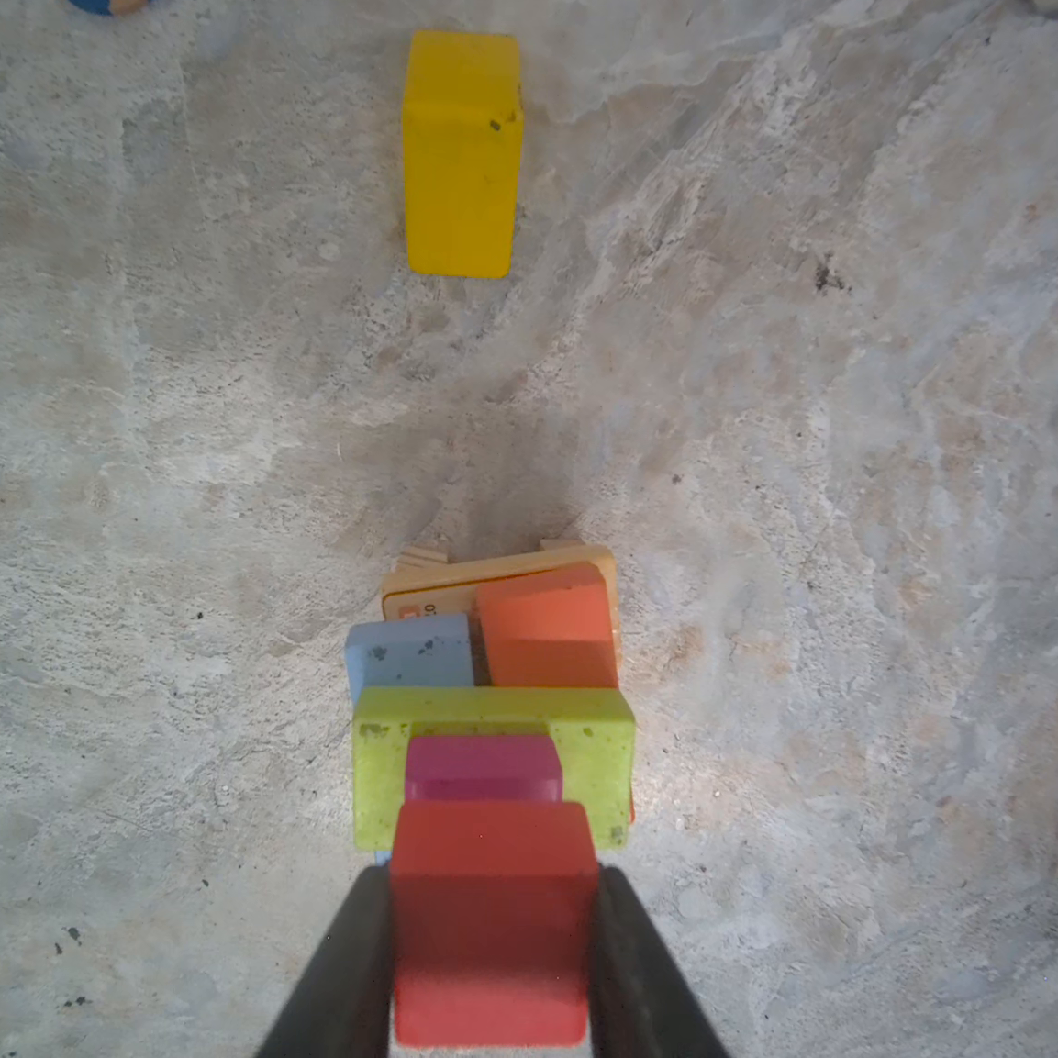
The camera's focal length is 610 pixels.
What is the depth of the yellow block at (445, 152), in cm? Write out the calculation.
True span ≈ 2.9 cm
Opposite edges: (403, 150), (519, 158)
Span in pixels = √((519 − 403)² + (158 − 150)²) = 116 px
Depth = focal length × true span / span in pixels = 610 × 2.9 / 116 = 15.2 cm
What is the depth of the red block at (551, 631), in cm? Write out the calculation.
True span ≈ 3.0 cm
Opposite edges: (484, 642), (611, 623)
Span in pixels = √((611 − 484)² + (642 − 623)²) = 128 px
Depth = focal length × true span / span in pixels = 610 × 3.0 / 128 = 14.3 cm
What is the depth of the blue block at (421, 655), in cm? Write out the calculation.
True span ≈ 2.9 cm
Opposite edges: (346, 666), (471, 649)
Span in pixels = √((471 − 346)² + (666 − 649)²) = 126 px
Depth = focal length × true span / span in pixels = 610 × 2.9 / 126 = 14.0 cm
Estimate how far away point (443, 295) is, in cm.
18.2
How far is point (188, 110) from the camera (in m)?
0.17
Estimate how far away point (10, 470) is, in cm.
18.5
